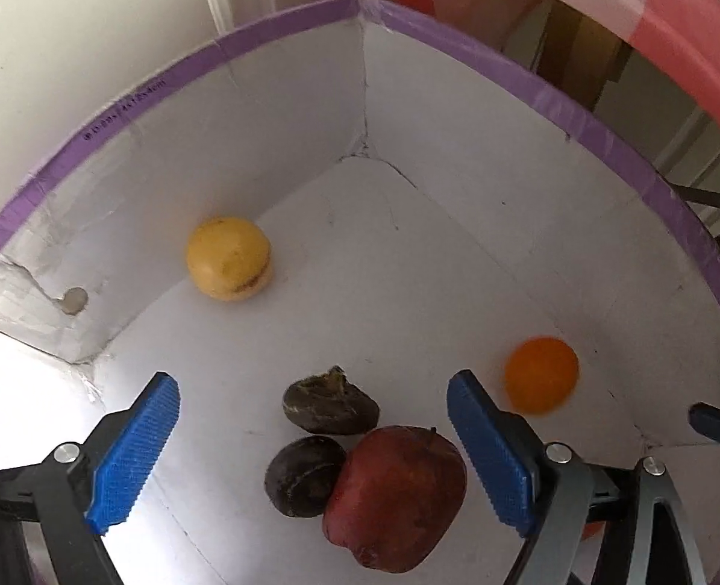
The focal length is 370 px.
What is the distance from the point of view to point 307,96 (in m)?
0.170

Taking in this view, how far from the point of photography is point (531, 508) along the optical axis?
2.50 inches

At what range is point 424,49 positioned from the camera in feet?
0.460

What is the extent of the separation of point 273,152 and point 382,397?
0.471ft

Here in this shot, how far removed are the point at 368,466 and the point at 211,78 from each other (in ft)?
0.576

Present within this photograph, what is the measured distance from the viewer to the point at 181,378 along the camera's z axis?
0.189 meters

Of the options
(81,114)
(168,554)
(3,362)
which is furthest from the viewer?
(168,554)

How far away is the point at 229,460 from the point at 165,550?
0.072m

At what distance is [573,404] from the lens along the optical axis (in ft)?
0.627

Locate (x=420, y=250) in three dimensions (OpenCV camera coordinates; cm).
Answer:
(3.6, -2.4, 21.6)

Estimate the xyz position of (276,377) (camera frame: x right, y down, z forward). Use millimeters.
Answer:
(-44, 46, 192)

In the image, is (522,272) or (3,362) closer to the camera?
(3,362)

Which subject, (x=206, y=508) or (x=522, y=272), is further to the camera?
(x=522, y=272)

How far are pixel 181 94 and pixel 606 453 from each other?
0.303 m

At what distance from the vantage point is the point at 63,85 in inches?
4.29

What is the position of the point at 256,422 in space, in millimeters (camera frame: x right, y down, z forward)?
(-53, 70, 183)

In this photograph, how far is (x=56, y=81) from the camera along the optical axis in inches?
4.09

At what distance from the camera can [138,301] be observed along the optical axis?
19.2 centimetres

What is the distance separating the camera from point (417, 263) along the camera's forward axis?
21.4 cm

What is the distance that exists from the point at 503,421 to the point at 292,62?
0.168 meters

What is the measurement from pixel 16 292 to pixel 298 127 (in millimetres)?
169

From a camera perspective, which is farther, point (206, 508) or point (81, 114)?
point (206, 508)

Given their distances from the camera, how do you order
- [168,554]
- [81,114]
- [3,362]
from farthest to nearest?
[168,554]
[81,114]
[3,362]
